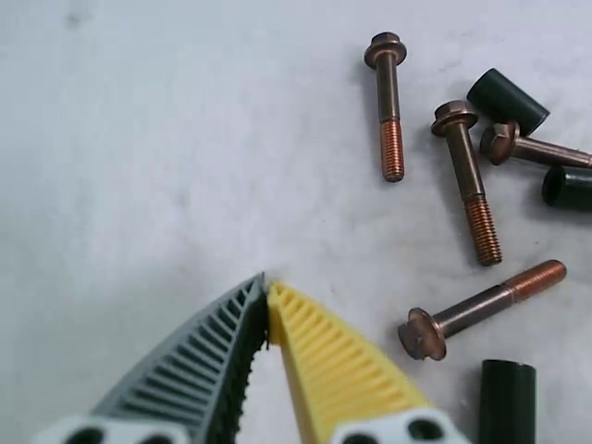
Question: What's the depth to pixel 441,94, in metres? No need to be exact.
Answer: 0.19 m.

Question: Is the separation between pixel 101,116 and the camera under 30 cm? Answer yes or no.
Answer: Yes.

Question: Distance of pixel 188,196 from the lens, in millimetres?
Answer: 173 mm.

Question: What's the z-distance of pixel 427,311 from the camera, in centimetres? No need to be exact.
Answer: 16 cm.

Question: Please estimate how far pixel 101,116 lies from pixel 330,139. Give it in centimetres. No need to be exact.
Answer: 10 cm.

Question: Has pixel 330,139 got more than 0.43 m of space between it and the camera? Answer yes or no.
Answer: No.

